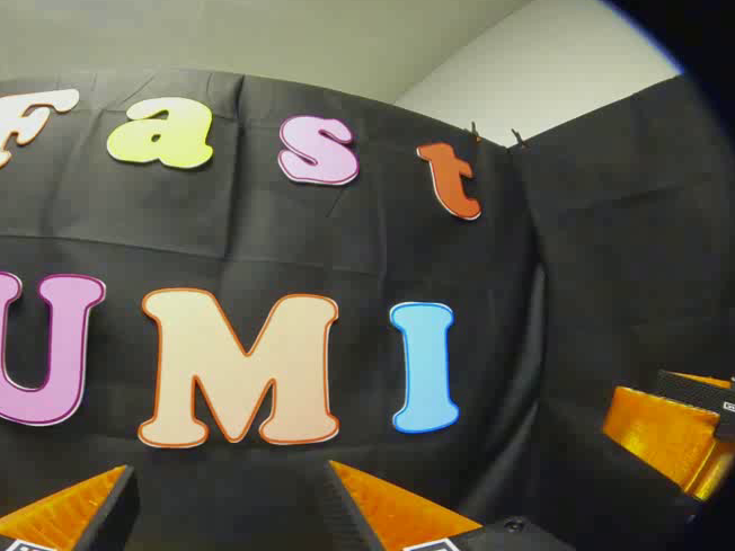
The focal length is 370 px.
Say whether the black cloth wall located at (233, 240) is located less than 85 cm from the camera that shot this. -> yes
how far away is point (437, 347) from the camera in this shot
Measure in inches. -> 27.5 in
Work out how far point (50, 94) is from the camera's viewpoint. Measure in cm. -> 58.4 cm
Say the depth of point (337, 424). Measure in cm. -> 57.2 cm
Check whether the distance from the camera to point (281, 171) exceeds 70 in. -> no
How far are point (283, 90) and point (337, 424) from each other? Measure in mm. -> 949 mm
